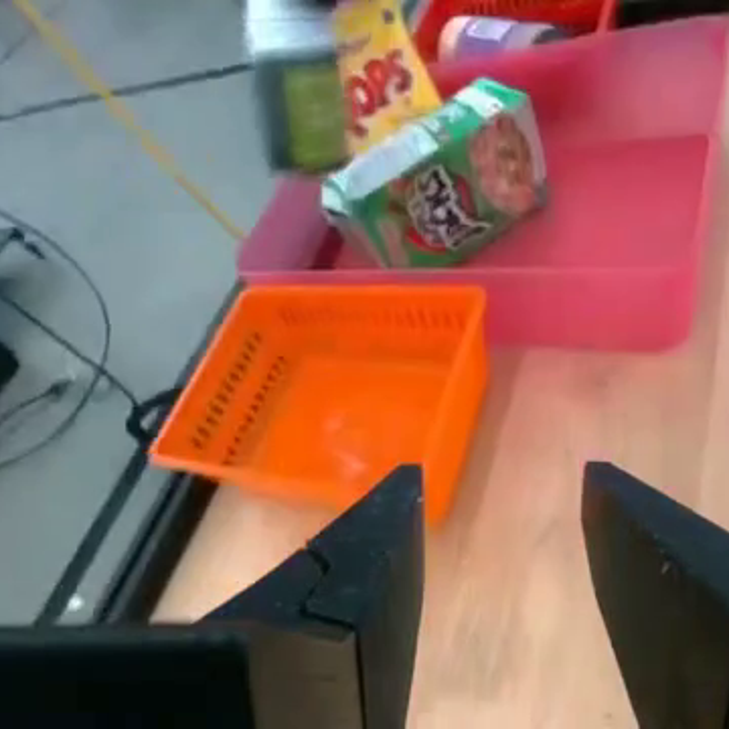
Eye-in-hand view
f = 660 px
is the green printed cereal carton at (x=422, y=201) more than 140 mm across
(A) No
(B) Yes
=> (A) No
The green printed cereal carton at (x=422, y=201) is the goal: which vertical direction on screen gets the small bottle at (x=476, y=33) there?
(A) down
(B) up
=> (A) down
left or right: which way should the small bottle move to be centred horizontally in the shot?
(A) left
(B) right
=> (A) left
